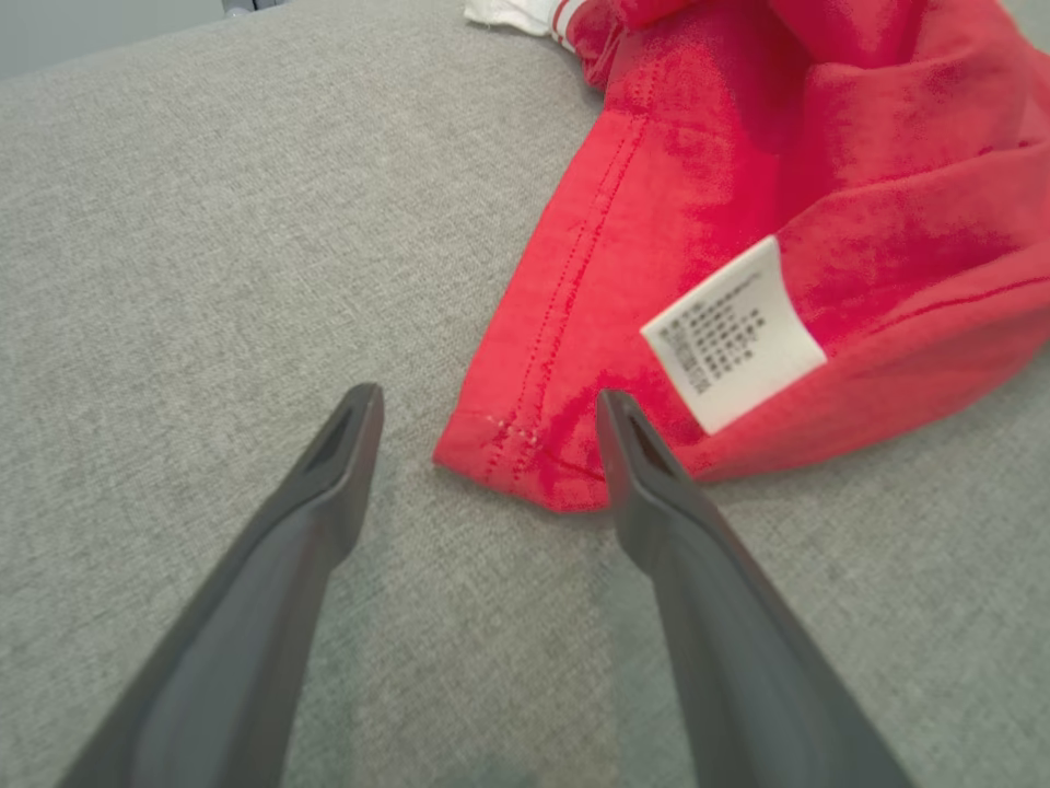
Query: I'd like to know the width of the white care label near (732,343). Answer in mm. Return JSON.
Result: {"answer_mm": 25}
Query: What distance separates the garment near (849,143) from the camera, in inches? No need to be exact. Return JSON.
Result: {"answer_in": 5}
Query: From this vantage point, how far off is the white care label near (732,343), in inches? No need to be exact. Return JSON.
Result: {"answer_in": 4}
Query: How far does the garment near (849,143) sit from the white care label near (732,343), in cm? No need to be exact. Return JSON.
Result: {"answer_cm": 7}
